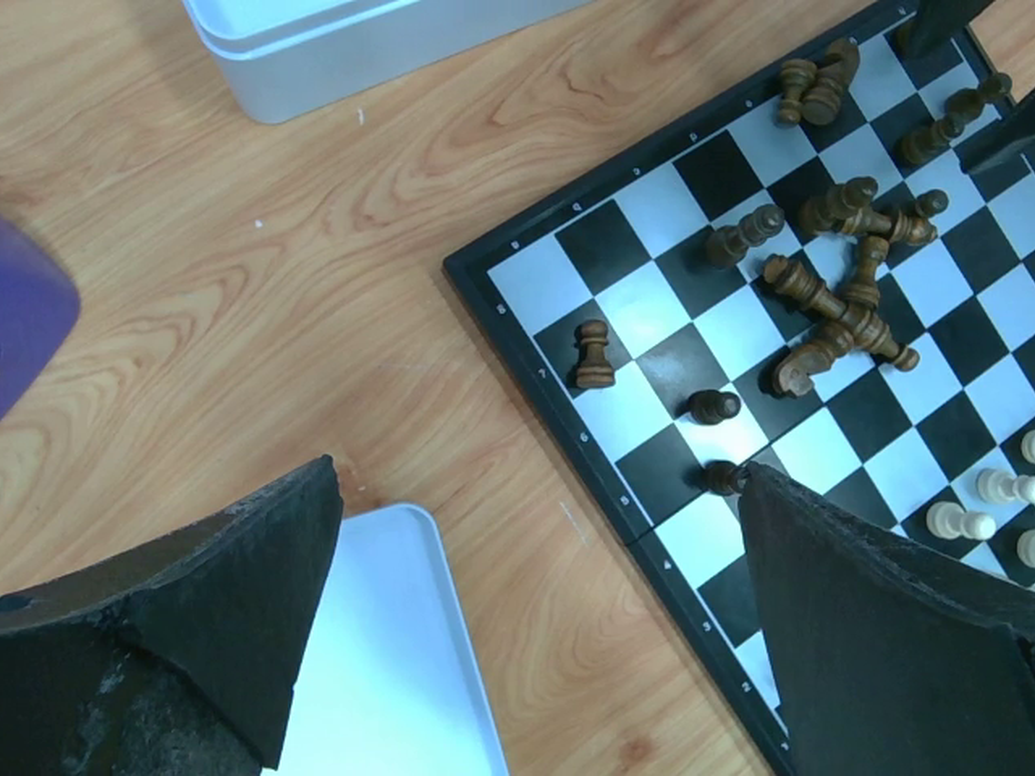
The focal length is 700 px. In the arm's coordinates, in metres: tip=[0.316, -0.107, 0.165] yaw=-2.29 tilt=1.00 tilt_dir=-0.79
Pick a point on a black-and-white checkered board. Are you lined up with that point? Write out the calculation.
Black-and-white checkered board: pixel (1006, 303)
Going straight down, the gripper lands at: (497, 470)
Gap right in the picture ≈ 0.240 m
Gap up in the picture ≈ 0.081 m
Picture right, in the arm's axes = (cos(yaw), sin(yaw)) = (cos(-2.29), sin(-2.29)) = (-0.659, -0.752)
Picture up, in the arm's axes = (-sin(yaw), cos(yaw)) = (0.752, -0.659)
Move = gap right * picture right + gap up * picture up = 0.240 * (-0.659, -0.752) + 0.081 * (0.752, -0.659) = (-0.097, -0.234) m
New position = tip + move = (0.316, -0.107) + (-0.097, -0.234) = (0.219, -0.341) m
Length of the move = sqrt((-0.097)^2 + (-0.234)^2) = 0.253 m
Lined up (within 0.02 m)? 0.253 >= 0.02, so no
